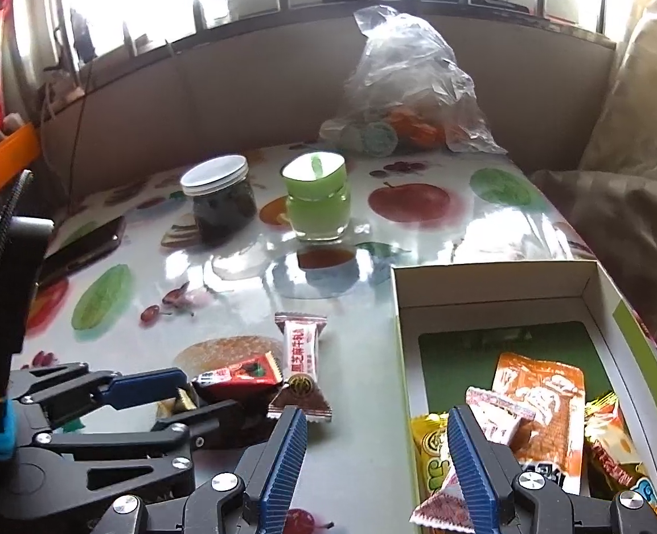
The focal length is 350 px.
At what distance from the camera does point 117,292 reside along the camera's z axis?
304mm

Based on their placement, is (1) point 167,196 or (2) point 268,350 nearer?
(2) point 268,350

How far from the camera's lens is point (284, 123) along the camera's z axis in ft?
1.77

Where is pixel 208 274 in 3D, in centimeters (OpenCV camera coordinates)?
(-10.5, 0.4, 29.5)

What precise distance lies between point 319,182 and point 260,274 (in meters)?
0.09

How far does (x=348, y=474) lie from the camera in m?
0.15

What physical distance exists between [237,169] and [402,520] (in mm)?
309

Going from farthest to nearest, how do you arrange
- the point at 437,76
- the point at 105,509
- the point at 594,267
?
the point at 437,76
the point at 594,267
the point at 105,509

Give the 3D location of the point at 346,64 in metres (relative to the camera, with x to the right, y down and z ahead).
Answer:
(0.017, -0.320, 0.485)

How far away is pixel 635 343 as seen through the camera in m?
0.14

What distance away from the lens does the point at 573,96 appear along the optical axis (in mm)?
464

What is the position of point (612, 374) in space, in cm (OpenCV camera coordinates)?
(17.5, 6.0, 15.6)

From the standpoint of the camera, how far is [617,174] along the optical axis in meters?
0.41

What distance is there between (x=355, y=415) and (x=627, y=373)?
0.561ft

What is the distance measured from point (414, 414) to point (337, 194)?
185 mm

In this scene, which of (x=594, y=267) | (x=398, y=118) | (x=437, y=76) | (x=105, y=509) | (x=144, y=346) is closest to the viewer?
(x=105, y=509)

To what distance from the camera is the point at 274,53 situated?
0.48m

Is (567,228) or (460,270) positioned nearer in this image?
(460,270)

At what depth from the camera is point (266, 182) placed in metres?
0.42

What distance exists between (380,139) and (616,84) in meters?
0.45

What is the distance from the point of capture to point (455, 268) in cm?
20.2

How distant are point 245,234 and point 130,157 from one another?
1.312 feet

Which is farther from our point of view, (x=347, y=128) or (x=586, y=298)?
(x=347, y=128)
